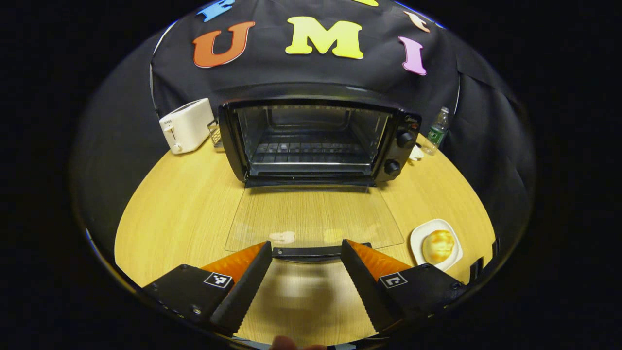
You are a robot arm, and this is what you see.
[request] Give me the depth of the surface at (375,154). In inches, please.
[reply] 9.7 in
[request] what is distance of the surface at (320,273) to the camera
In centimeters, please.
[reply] 17.0 cm
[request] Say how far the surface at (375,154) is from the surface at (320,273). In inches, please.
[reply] 9.0 in
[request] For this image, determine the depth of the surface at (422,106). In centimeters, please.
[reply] 54.8 cm
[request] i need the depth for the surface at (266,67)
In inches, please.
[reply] 17.5 in
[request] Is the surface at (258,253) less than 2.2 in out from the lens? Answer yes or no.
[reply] no
